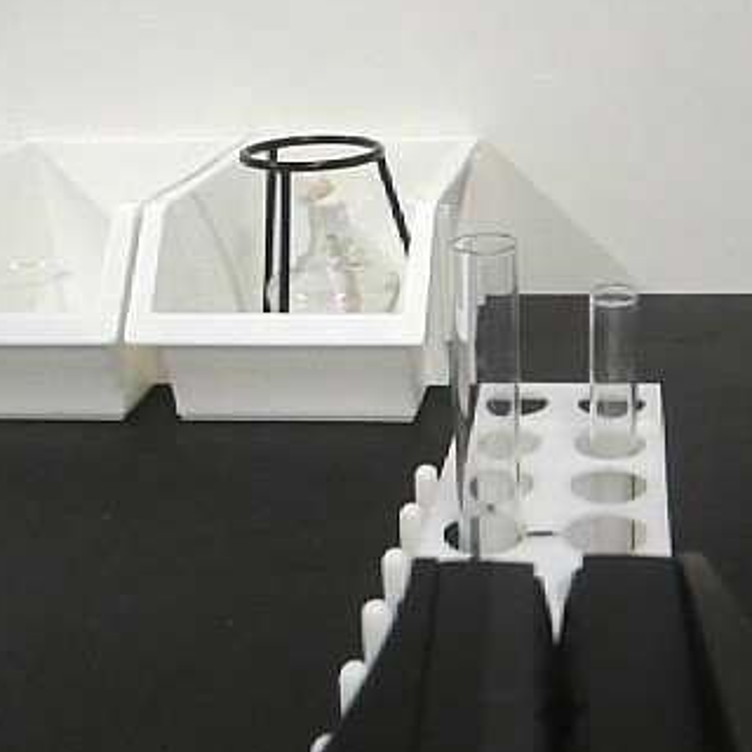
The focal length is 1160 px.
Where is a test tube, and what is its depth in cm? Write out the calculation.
Location: (612, 299)
Endpoints: (612, 283), (612, 457)
Span in the image = 457 - 283 = 174 px
Real span ≈ 5.5 cm
Depth = focal length · real span / span in the image = 1160 · 5.5 / 174 = 36.7 cm
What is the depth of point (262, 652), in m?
0.434
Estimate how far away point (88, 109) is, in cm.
79.0
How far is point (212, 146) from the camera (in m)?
0.782
